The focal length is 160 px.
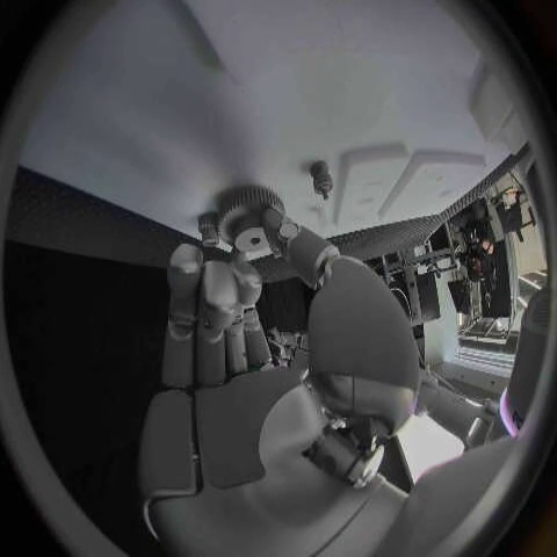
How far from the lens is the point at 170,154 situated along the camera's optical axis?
6.7 cm

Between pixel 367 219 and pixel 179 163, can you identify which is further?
pixel 367 219

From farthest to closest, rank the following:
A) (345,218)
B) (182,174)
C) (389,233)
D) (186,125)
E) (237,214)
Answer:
(389,233)
(345,218)
(237,214)
(182,174)
(186,125)

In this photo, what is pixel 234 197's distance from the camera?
0.371ft

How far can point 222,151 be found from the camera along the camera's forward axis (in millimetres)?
76

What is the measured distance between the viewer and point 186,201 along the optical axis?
10.8cm

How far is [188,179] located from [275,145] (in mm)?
59

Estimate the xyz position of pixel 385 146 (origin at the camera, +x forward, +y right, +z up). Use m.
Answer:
(0.077, 0.078, 0.073)

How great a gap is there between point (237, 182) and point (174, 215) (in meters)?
0.064

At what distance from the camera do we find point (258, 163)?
91mm

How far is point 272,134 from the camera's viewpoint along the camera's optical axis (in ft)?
0.236

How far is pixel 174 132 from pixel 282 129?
0.184 feet

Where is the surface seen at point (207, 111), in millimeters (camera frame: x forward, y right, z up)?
(53, -30, 61)

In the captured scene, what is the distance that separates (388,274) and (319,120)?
3.950ft

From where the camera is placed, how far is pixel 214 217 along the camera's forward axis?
0.435 ft

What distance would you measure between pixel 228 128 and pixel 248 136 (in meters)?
0.012

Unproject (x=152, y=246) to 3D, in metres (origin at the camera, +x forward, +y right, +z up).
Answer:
(0.165, -0.155, 0.032)

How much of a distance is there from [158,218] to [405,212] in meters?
0.305

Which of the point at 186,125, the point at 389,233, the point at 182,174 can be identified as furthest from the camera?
the point at 389,233

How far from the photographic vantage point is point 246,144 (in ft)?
0.249

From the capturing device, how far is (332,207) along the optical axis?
0.157 meters

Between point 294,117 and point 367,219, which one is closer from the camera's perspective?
point 294,117

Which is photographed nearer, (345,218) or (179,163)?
(179,163)
